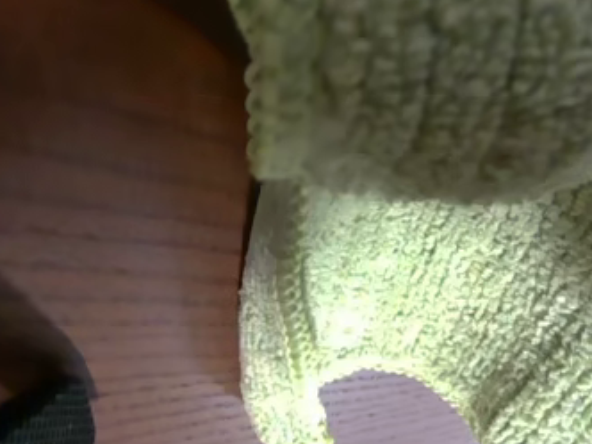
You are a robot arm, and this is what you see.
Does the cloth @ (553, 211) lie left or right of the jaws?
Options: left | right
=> right
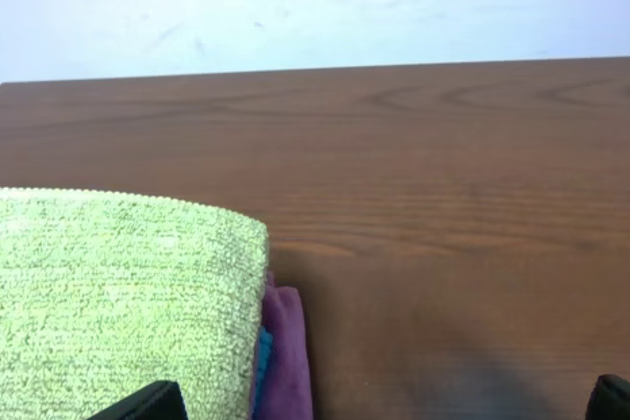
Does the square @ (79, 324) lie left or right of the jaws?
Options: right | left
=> left
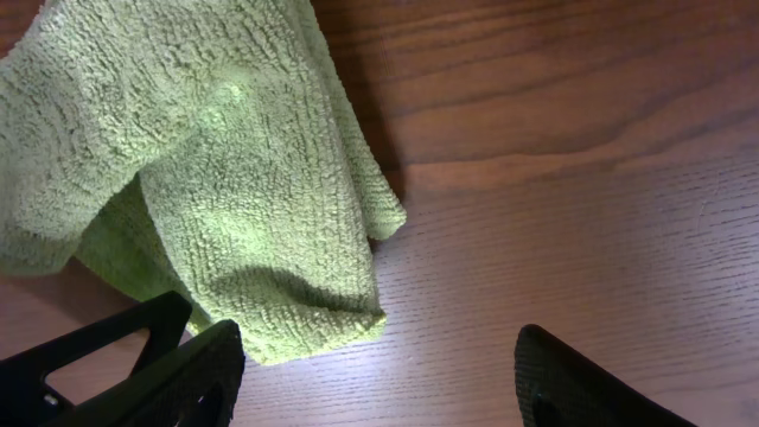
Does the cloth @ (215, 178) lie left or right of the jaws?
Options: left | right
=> left
